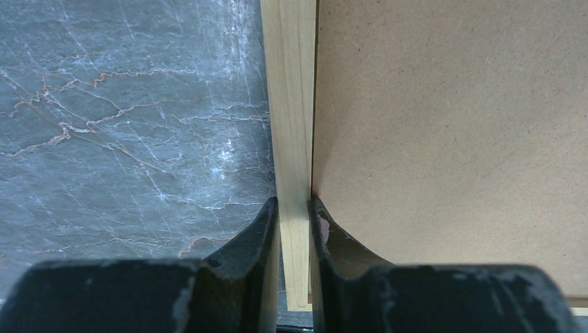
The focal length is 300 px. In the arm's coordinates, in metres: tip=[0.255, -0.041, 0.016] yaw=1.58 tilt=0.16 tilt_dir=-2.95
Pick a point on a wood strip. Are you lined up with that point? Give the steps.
Wood strip: at (288, 15)
Going straight down, the gripper lands at: (294, 202)
Error right in the picture: about -0.001 m
Error up in the picture: about 0.087 m
Picture right, in the arm's axes = (cos(yaw), sin(yaw)) = (cos(1.58), sin(1.58)) = (-0.009, 1.000)
Picture up, in the arm's axes = (-sin(yaw), cos(yaw)) = (-1.000, -0.009)
Move = error right * picture right + error up * picture up = -0.001 * (-0.009, 1.000) + 0.087 * (-1.000, -0.009) = (-0.087, -0.002) m
New position = tip + move = (0.255, -0.041) + (-0.087, -0.002) = (0.168, -0.043) m
Distance to move = sqrt((-0.087)^2 + (-0.002)^2) = 0.087 m
Lined up (within 0.02 m)? 0.087 >= 0.02, so no
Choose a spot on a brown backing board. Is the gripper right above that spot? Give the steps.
Brown backing board: at (450, 171)
Going straight down, the gripper lands at: (294, 202)
Error right in the picture: about 0.072 m
Error up in the picture: about 0.019 m
Picture right, in the arm's axes = (cos(yaw), sin(yaw)) = (cos(1.58), sin(1.58)) = (-0.009, 1.000)
Picture up, in the arm's axes = (-sin(yaw), cos(yaw)) = (-1.000, -0.009)
Move = error right * picture right + error up * picture up = 0.072 * (-0.009, 1.000) + 0.019 * (-1.000, -0.009) = (-0.020, 0.072) m
New position = tip + move = (0.255, -0.041) + (-0.020, 0.072) = (0.235, 0.031) m
Distance to move = sqrt((-0.020)^2 + 0.072^2) = 0.075 m
Lined up (within 0.02 m)? 0.075 >= 0.02, so no
